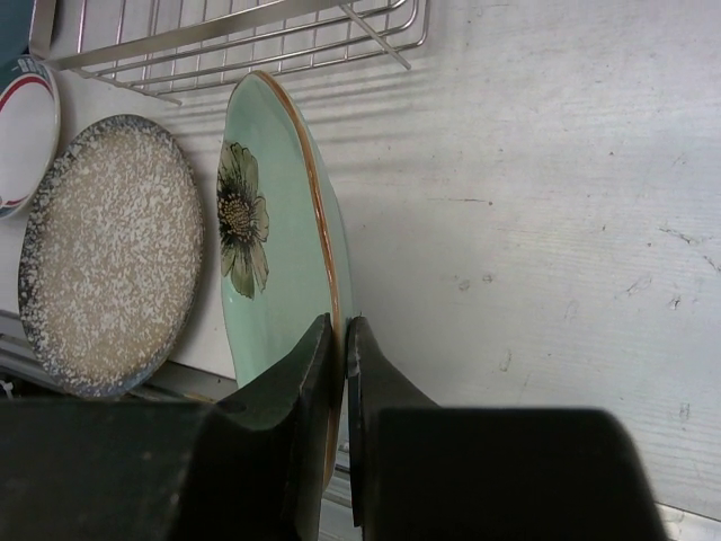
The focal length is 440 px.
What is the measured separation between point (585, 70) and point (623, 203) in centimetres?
8.6

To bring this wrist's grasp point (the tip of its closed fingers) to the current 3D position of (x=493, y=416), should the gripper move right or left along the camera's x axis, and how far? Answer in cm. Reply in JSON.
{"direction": "right", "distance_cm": 1.7}

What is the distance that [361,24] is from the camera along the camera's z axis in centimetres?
24.7

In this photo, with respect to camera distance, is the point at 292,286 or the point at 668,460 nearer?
the point at 292,286

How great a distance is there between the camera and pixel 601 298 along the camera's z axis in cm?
25.0

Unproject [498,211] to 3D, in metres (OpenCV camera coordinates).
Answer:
(0.087, -0.042, 0.280)

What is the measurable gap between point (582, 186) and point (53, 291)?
0.516 meters

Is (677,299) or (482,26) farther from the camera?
(482,26)

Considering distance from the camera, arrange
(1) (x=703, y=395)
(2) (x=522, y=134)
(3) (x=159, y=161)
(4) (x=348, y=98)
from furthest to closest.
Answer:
(3) (x=159, y=161), (4) (x=348, y=98), (2) (x=522, y=134), (1) (x=703, y=395)

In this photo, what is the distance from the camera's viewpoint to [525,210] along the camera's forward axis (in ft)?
0.895

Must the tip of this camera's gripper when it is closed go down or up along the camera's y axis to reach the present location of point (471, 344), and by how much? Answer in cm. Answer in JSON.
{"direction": "down", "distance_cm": 2.6}

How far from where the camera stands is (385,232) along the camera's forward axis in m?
0.313

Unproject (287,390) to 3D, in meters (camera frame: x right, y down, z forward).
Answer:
(-0.014, 0.021, 0.084)

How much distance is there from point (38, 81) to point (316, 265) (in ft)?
1.825

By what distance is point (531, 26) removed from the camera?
28.1 cm

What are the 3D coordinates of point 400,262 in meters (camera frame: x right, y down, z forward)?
(0.027, -0.010, 0.307)

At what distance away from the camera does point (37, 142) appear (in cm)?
51.9

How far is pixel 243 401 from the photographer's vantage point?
0.254ft

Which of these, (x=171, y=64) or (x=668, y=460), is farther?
(x=171, y=64)

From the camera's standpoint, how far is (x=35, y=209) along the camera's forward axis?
0.482 m

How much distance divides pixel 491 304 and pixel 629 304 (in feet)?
0.246

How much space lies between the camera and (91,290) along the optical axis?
17.50 inches

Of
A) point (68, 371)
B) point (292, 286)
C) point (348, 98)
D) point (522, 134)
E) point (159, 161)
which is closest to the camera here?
point (292, 286)

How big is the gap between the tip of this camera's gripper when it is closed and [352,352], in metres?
0.040

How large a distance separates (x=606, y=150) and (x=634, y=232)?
0.051m

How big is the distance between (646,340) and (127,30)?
55.7 cm

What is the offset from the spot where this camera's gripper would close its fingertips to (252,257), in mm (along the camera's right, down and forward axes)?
(-48, -26, 74)
